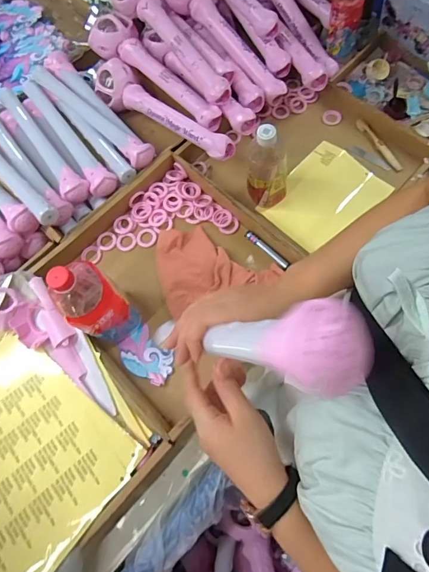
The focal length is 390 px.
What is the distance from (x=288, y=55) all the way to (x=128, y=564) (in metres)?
0.883

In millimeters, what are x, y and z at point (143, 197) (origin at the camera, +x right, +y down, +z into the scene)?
(-136, -172, 745)

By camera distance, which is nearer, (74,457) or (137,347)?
(74,457)

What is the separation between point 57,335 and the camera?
2.128ft

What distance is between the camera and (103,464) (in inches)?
23.83

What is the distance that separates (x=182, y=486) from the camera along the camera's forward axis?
62.3 cm

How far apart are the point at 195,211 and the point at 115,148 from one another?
19.3 cm

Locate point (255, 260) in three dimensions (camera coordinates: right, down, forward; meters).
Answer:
(0.074, -0.049, 0.707)

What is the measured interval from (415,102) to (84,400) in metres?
0.849

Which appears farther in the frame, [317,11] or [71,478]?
[317,11]

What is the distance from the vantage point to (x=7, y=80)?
835 mm

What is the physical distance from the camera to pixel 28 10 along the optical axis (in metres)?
0.878

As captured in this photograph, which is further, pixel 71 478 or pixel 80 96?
pixel 80 96

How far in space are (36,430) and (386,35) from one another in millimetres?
993

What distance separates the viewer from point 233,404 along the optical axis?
373mm

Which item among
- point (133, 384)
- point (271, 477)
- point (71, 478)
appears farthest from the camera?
point (133, 384)

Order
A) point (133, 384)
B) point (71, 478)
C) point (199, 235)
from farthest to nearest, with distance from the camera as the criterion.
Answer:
point (199, 235)
point (133, 384)
point (71, 478)

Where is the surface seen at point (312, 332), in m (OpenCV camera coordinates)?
(0.054, 0.024, 0.216)

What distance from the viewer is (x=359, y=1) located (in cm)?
67.1

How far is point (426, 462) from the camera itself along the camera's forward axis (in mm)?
228

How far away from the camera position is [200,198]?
75.2 cm

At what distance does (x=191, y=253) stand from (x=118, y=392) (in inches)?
10.00

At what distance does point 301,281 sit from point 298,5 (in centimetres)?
71.1
